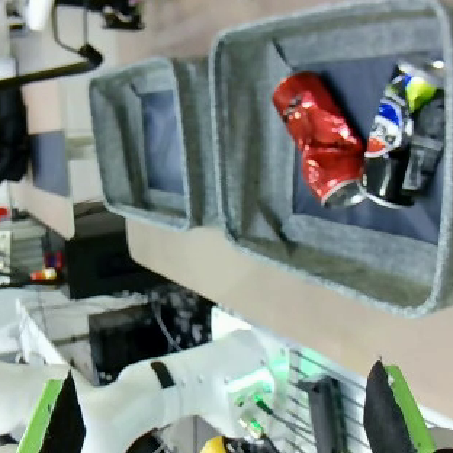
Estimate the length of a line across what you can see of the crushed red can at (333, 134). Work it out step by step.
True span ≈ 5.3 cm
Endpoints: (298, 149), (352, 127)
Span in pixels = √((352 − 298)² + (149 − 127)²) = 58 px
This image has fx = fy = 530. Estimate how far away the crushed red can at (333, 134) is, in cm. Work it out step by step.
Depth = focal length × true span ÷ span in pixels = 530 × 5.3 ÷ 58 = 48.4 cm
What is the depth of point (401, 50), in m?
0.40
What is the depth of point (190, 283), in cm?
81.8
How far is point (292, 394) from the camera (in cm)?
83.6
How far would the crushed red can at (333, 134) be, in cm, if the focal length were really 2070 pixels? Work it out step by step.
Depth = focal length × true span ÷ span in pixels = 2070 × 5.3 ÷ 58 = 189.2 cm
